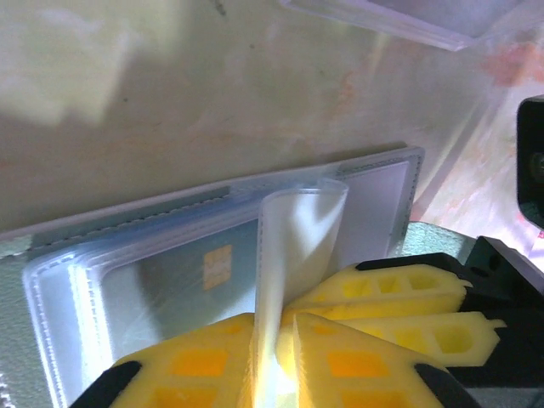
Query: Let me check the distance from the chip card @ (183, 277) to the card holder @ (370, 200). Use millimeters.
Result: Roughly 82 millimeters in a straight line.
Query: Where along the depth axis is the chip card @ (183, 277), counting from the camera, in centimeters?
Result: The depth is 8.2 centimeters.
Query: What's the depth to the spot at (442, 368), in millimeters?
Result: Depth: 63 millimeters.
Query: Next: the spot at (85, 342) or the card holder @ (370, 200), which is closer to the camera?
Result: The spot at (85, 342) is nearer the lens.
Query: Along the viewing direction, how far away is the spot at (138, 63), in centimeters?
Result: Depth: 6.6 centimeters.
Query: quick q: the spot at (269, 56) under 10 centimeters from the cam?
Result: Yes
